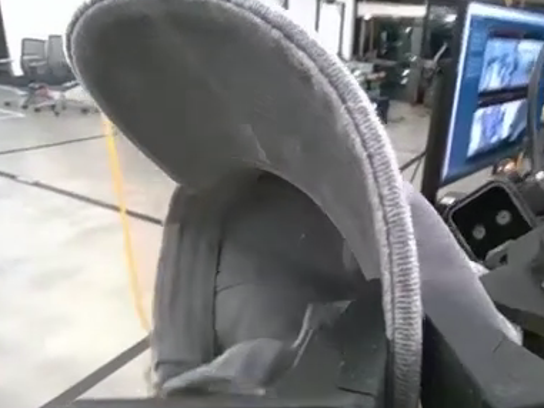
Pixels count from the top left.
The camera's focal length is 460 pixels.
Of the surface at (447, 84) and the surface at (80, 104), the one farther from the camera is the surface at (80, 104).
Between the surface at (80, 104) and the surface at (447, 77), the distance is seven hundred eleven centimetres.
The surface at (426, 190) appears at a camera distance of one hundred fourteen centimetres.
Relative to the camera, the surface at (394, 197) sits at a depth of eight centimetres.
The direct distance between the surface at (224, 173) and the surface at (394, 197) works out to eleven centimetres.
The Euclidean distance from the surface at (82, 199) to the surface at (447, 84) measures three hundred seventy-two centimetres.
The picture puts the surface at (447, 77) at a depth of ninety-nine centimetres.
